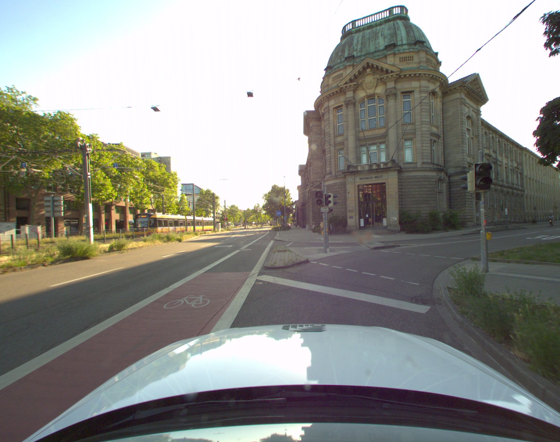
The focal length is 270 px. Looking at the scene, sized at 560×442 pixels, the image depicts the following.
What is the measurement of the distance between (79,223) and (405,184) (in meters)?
64.2

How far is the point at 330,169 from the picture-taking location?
33.3 m

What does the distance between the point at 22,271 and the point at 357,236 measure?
2272 cm

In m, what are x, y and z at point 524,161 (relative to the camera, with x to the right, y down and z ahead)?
(50.48, -12.22, 51.35)

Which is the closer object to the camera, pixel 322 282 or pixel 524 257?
pixel 322 282

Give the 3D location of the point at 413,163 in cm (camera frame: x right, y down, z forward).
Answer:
(1473, -628, 2833)

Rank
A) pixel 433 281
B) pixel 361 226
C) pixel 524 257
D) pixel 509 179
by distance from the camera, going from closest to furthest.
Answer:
pixel 433 281, pixel 524 257, pixel 361 226, pixel 509 179

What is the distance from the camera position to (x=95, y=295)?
20.4 feet

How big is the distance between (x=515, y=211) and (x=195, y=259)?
195 feet

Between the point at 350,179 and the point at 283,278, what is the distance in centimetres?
2426

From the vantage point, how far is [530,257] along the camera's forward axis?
8569mm

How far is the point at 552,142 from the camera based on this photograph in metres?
12.8

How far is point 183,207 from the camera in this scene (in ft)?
209

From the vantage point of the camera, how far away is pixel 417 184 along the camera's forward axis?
91.4ft

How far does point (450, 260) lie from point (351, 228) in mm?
19818

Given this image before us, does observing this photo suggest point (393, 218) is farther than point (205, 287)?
Yes

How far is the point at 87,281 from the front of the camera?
7759 millimetres

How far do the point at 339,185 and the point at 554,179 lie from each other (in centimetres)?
8364

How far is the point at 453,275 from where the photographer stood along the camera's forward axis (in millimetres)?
5159

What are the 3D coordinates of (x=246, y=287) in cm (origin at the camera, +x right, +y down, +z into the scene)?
(-79, 161, 661)

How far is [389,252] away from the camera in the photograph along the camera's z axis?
490 inches

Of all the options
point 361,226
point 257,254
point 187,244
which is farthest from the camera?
point 361,226

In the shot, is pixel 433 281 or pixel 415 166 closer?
pixel 433 281
